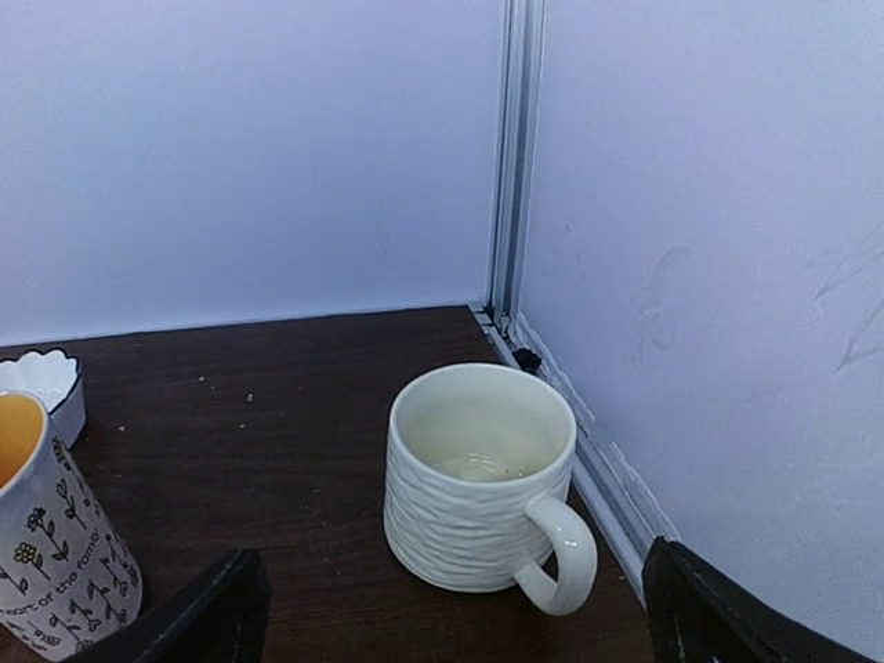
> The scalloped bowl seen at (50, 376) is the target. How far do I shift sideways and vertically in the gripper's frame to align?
35.2 cm left / 7.5 cm down.
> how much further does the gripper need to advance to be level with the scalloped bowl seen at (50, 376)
About 20.0 cm.
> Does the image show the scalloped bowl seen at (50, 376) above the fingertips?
Yes.
